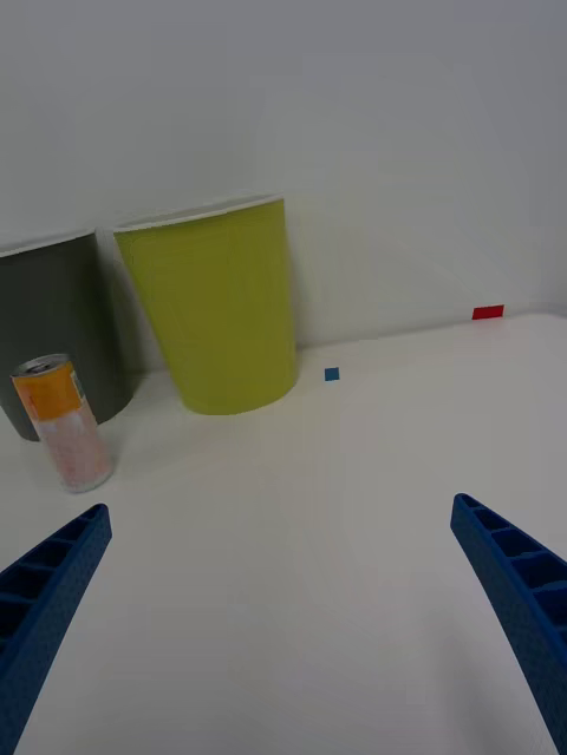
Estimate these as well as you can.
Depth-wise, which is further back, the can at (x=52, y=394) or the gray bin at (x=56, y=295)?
The gray bin.
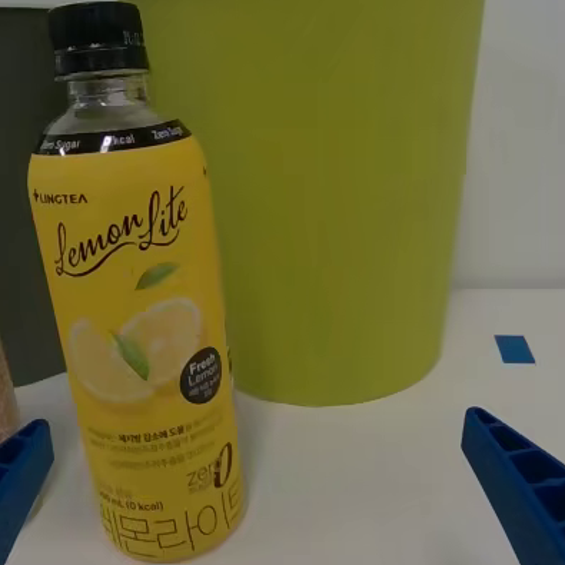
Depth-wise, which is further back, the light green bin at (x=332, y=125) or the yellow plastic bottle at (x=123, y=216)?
The light green bin.
